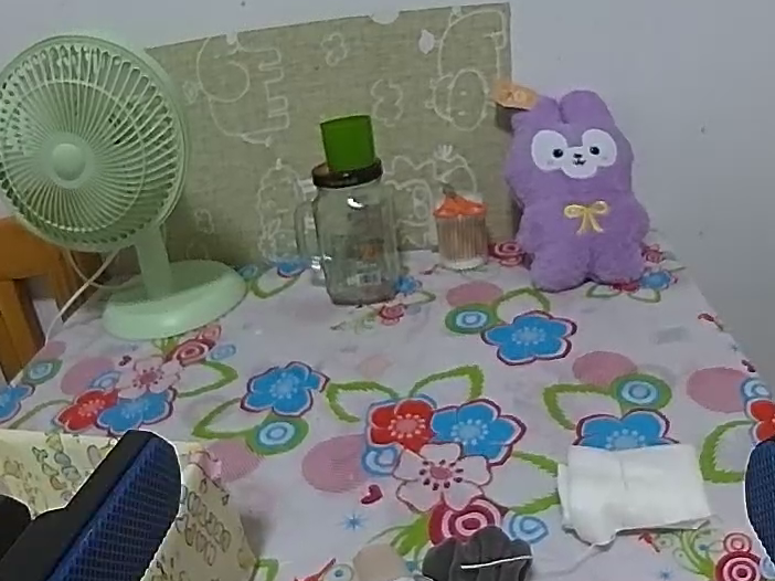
- Planning a pinch grasp on the purple bunny: how wide is it? Report lengths in cm. Reply in plain English.
- The purple bunny has a width of 12.1 centimeters.
- At what distance from the camera does the purple bunny appear? Report lengths in cm. Reply in plain English.
- From the viewpoint of this photo, the purple bunny is 69.3 centimeters away.
- What's the distance from my viewpoint to the white cloth seen at x=612, y=490? Report lengths in cm. Reply in plain English.
- The camera sees the white cloth seen at x=612, y=490 at a depth of 37.4 centimeters.
